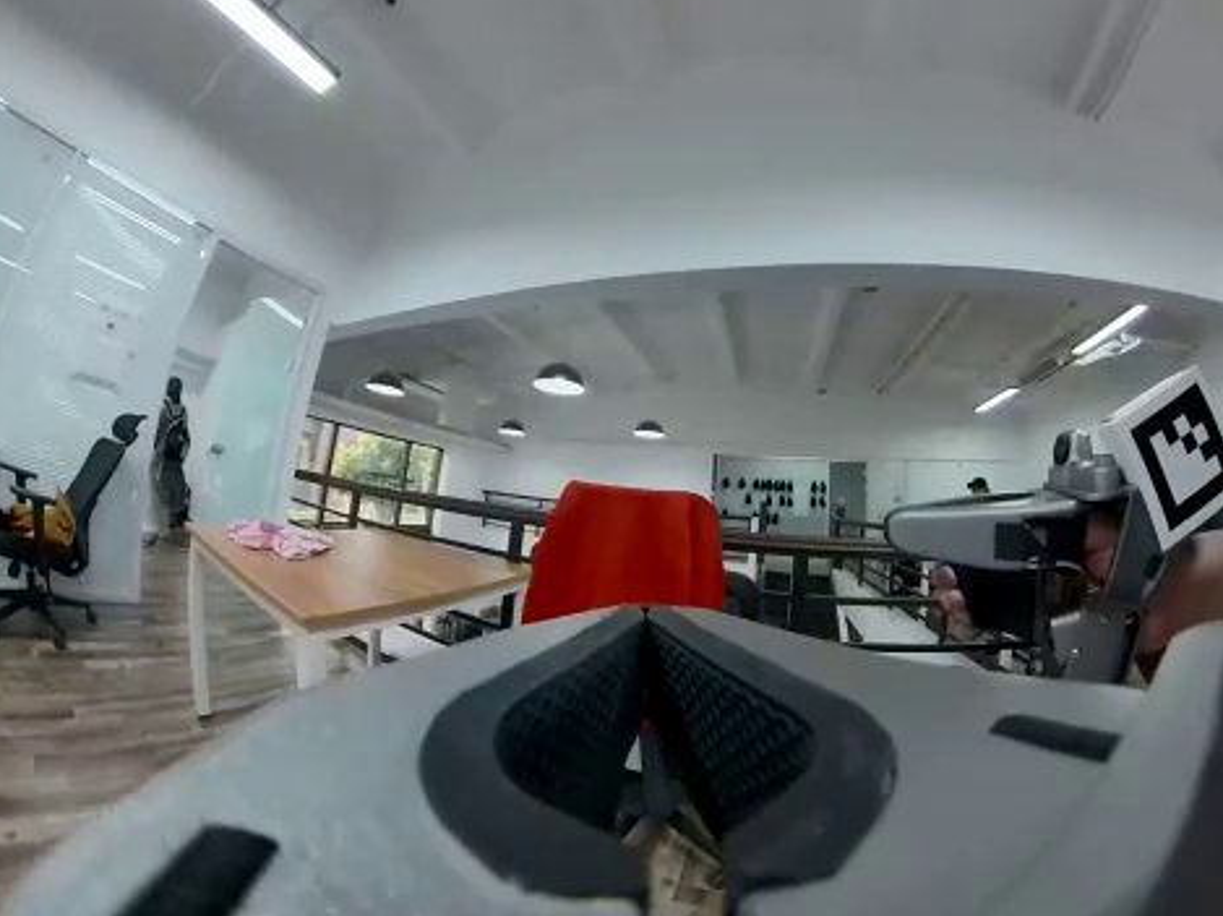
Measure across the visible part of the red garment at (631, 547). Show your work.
Actual span ≈ 35.2 cm
Opposite edges: (536, 554), (718, 541)
Span in the image = sqrt((718 - 536)^2 + (554 - 541)^2) = 182 px
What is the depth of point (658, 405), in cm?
800.3
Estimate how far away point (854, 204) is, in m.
1.70
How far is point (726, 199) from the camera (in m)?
1.92
